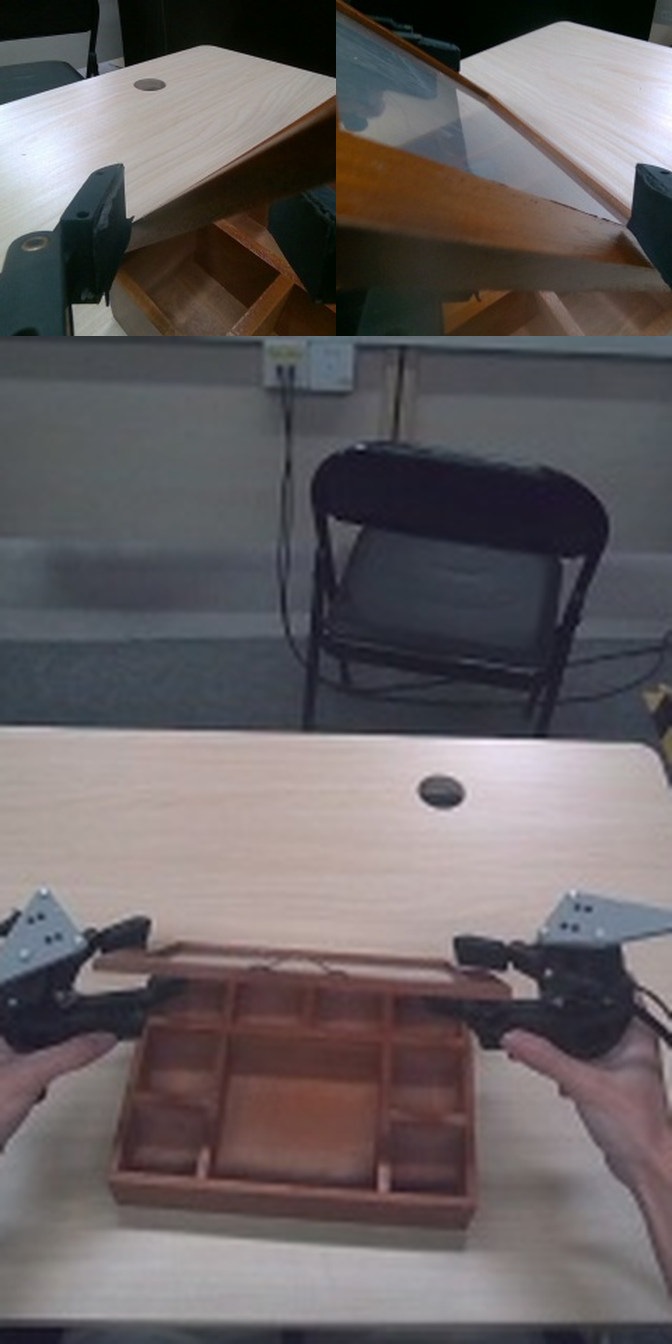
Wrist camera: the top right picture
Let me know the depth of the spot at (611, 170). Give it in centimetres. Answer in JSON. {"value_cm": 29.3}
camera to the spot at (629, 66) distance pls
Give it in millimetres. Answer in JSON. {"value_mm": 444}
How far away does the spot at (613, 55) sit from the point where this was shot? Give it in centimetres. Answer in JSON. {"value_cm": 48.2}
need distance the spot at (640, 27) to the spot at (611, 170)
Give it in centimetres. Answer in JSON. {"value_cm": 134.8}
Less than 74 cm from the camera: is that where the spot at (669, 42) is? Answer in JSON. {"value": false}
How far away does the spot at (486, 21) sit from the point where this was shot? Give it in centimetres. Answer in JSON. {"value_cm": 95.2}
